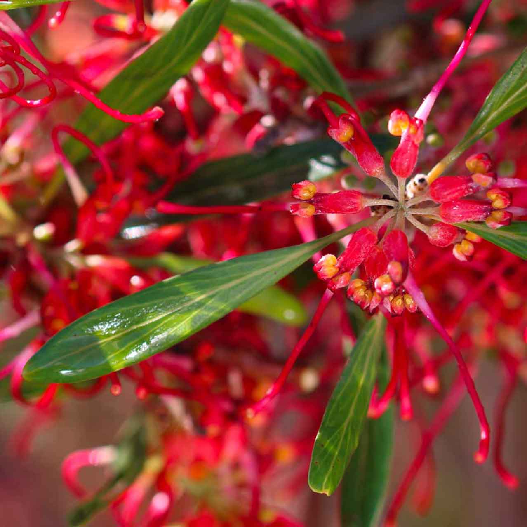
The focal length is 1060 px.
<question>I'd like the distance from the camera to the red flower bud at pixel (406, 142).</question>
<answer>16.4 cm</answer>
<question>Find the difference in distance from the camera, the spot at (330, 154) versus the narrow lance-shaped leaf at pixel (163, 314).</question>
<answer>2.7 cm</answer>
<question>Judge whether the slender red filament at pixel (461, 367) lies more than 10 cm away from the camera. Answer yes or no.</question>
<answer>yes</answer>
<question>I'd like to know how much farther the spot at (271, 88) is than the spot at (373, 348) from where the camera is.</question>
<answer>3.2 cm</answer>
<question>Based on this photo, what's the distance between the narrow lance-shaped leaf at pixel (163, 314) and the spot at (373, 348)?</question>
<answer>3.8 cm</answer>
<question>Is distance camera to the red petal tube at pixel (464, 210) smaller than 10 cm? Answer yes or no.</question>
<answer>no</answer>
